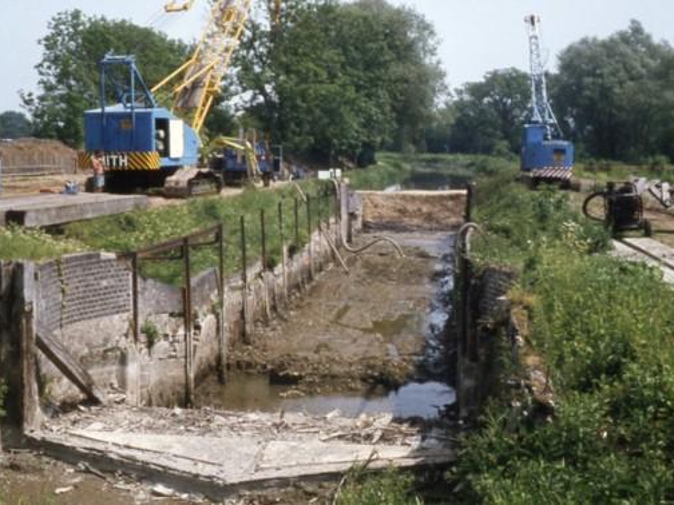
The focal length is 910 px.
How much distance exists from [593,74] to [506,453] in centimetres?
6375

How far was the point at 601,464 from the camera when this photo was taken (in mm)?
6883

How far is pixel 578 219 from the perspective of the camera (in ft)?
60.6

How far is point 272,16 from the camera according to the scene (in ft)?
171

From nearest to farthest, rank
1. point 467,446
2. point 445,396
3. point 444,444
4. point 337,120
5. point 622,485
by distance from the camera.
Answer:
1. point 622,485
2. point 467,446
3. point 444,444
4. point 445,396
5. point 337,120

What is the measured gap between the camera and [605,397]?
303 inches

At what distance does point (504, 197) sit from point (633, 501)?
81.1 feet

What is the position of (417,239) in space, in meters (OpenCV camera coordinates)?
(3.76, -0.59, 42.36)

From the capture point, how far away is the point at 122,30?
52.6 m

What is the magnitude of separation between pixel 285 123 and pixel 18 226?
38343 millimetres

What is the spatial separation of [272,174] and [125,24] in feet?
70.9

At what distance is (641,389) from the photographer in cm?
747

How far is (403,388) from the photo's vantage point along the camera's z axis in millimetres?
17039

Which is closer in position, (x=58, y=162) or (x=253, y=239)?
(x=253, y=239)

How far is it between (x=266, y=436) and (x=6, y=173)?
30536 mm

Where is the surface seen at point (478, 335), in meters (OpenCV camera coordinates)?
(1.99, 1.18, 12.86)

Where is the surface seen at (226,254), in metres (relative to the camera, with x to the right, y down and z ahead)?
(-2.47, 0.04, 20.32)

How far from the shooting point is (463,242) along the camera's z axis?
52.1ft

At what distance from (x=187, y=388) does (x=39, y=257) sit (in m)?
3.72

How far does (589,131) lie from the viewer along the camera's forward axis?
229 feet

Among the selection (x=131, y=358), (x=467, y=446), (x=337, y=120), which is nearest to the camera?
(x=467, y=446)

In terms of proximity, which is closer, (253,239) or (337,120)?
(253,239)
